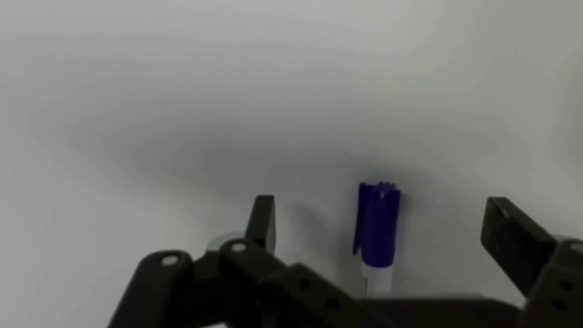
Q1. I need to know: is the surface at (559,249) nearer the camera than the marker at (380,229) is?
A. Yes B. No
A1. A.

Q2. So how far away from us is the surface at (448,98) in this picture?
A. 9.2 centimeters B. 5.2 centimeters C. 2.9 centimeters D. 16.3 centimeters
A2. D.

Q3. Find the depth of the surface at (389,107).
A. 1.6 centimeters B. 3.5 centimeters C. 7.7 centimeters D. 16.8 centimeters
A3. D.

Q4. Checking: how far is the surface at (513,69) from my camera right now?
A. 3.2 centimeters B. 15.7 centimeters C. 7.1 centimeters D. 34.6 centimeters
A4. B.

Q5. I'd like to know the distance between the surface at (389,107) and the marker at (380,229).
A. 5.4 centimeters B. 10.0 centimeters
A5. A.

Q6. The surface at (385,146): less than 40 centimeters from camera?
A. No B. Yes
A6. B.

